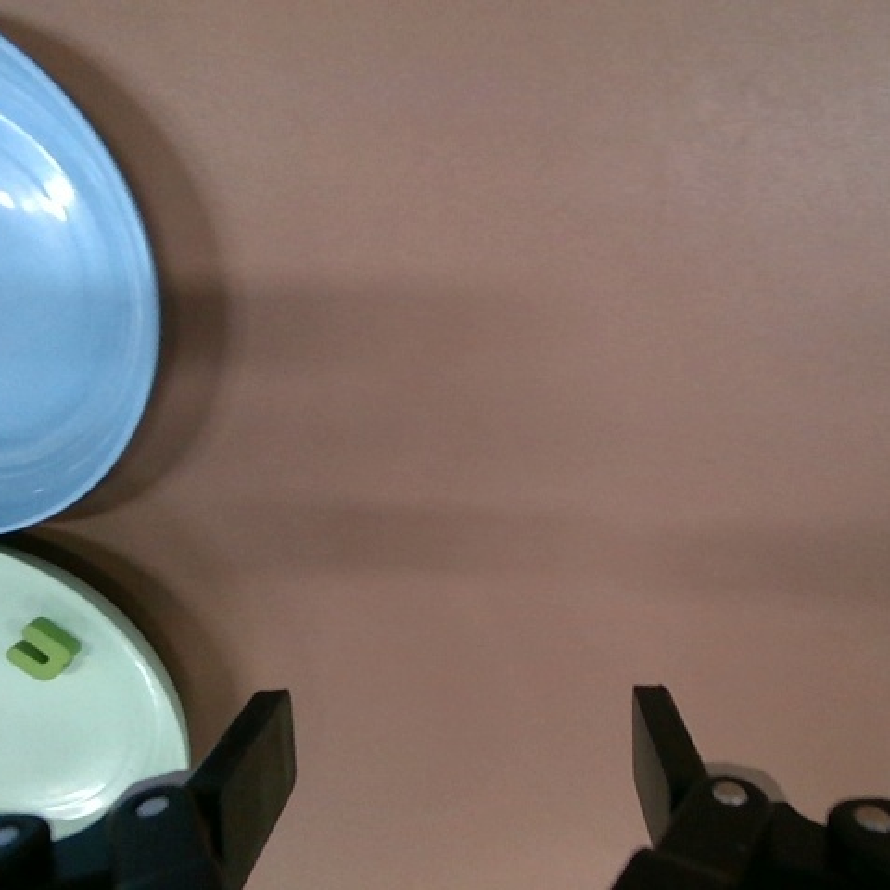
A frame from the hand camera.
1. To center the gripper on the blue plate at (34, 277), go left or right? Answer in JSON.
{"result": "left"}
2. Going by the picture from the wrist, should the gripper shift up or shift down to point at the blue plate at (34, 277)? Answer in JSON.
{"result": "up"}
3. The blue plate at (34, 277): how far in front of the fingers, along the direction the hand points? [cm] Answer in JSON.
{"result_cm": 12.9}
